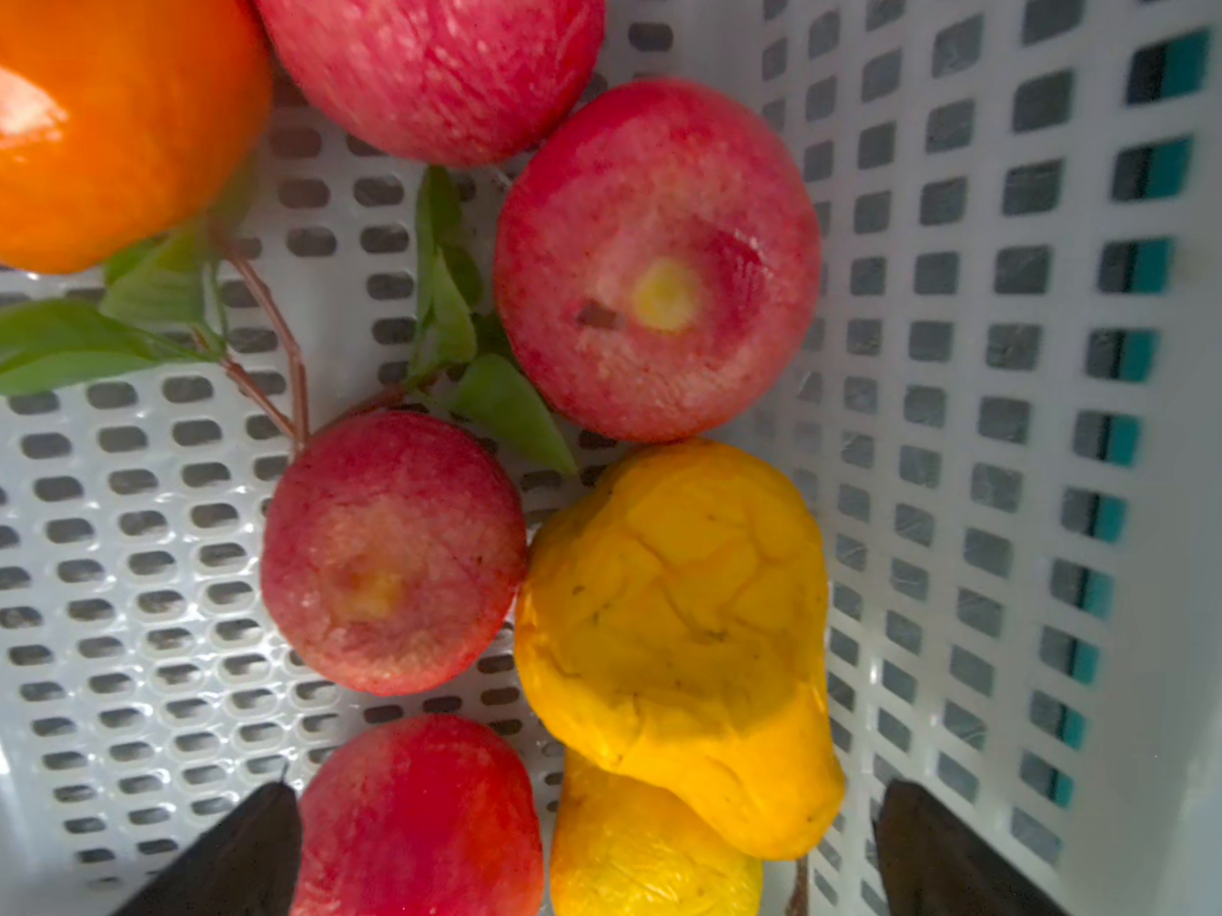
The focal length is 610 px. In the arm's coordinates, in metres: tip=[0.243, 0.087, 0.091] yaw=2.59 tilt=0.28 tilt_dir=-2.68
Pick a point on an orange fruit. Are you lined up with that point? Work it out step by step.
Orange fruit: at (16, 95)
Going straight down, the gripper lands at: (562, 731)
Offset right in the image ≈ -0.069 m
Offset up in the image ≈ 0.096 m
Image right, in the arm's axes = (cos(yaw), sin(yaw)) = (cos(2.59), sin(2.59)) = (-0.852, 0.524)
Image up, in the arm's axes = (-sin(yaw), cos(yaw)) = (-0.524, -0.852)
Move = offset right · image right + offset up · image up = -0.069 · (-0.852, 0.524) + 0.096 · (-0.524, -0.852) = (0.008, -0.118) m
Goal = tip + move = (0.243, 0.087) + (0.008, -0.118) = (0.251, -0.031) m
Distance to move = √(0.008² + (-0.118)²) = 0.118 m
Lined up (within 0.02 m)? 0.118 ≥ 0.02, so no
